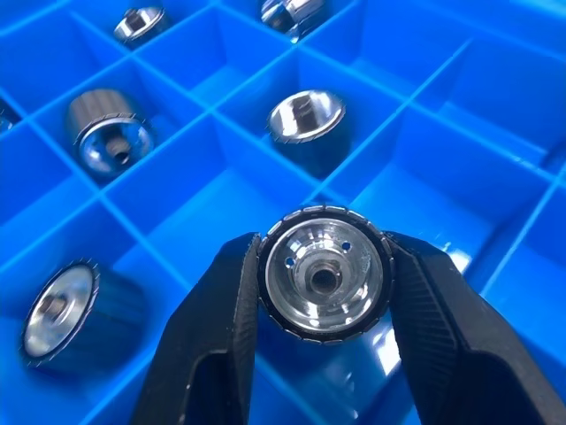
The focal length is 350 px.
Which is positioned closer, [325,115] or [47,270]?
[47,270]

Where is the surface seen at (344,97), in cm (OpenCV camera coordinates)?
(2.7, -5.2, 15.3)

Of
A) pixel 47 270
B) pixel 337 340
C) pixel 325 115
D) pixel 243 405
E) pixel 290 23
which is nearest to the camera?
pixel 243 405

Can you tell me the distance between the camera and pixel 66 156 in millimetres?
142

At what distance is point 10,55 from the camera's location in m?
0.165

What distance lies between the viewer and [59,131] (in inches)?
5.96

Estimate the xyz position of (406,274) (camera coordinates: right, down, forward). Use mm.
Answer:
(28, 13, 79)

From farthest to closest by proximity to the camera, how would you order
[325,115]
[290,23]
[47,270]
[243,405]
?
[290,23]
[325,115]
[47,270]
[243,405]

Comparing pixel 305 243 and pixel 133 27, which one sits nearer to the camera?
pixel 305 243

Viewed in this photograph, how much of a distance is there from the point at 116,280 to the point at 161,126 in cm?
9.0

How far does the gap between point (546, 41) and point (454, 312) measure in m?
0.130

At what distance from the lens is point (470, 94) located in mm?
162

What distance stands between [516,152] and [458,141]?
5.0cm

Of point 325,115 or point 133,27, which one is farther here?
point 133,27

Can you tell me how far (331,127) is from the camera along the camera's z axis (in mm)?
140

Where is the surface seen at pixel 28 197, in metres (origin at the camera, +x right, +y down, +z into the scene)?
(-0.115, -0.009, 0.155)

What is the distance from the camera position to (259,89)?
15.0cm

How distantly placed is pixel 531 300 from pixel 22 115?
222mm

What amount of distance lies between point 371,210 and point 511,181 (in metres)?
0.051

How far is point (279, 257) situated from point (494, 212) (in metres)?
0.093

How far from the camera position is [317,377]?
111 mm

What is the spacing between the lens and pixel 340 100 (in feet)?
0.475

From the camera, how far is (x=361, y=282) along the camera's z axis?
88 mm
